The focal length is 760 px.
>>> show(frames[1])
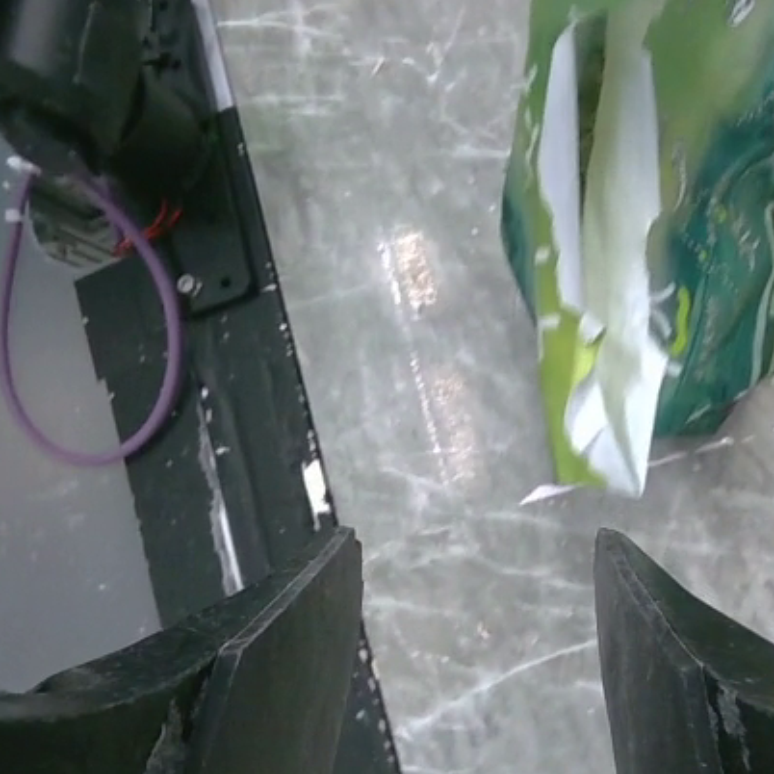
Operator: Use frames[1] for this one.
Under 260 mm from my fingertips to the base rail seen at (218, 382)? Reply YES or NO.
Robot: NO
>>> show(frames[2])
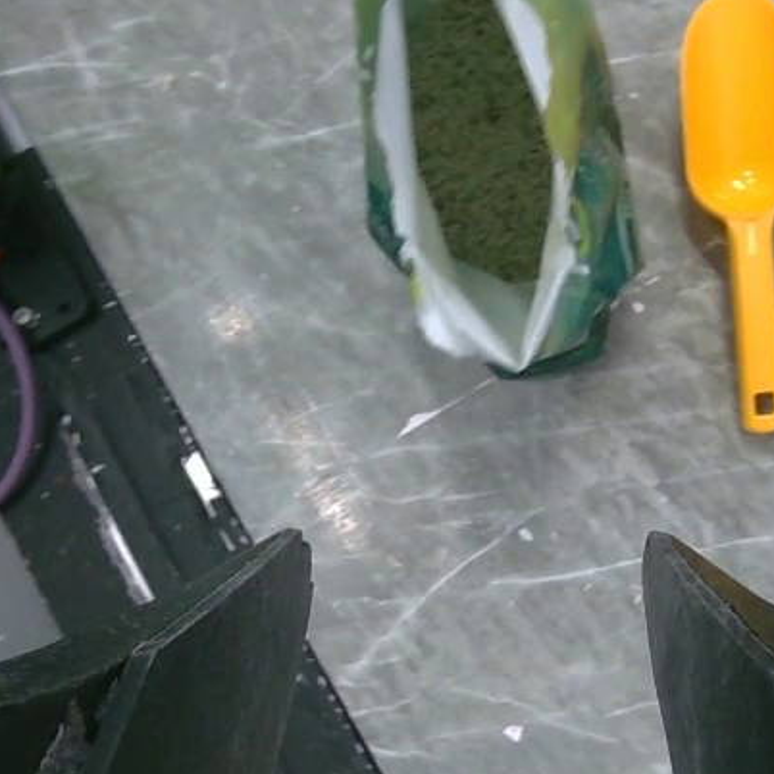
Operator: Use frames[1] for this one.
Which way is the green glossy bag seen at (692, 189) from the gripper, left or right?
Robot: right
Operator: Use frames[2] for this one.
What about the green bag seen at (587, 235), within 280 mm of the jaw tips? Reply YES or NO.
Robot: YES
